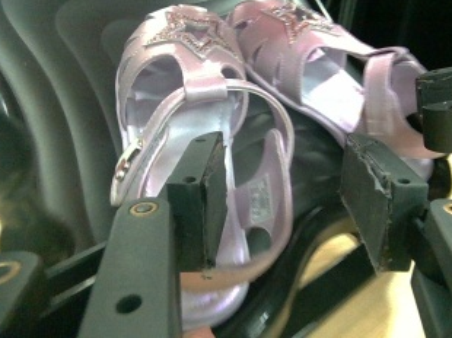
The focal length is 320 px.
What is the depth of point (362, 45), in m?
0.199
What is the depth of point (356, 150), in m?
0.099
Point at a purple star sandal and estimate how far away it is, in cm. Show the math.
Pixel: (296, 47)
Edges: (319, 121), (354, 38)
Apparent size = √((354 − 319)² + (121 − 38)²) = 90 px
True size ≈ 5.7 cm
Depth = focal length × true size / apparent size = 320 × 5.7 / 90 = 20.3 cm
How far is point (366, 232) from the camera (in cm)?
9.2
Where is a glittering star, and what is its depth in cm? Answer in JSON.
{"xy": [301, 19], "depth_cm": 19.9}
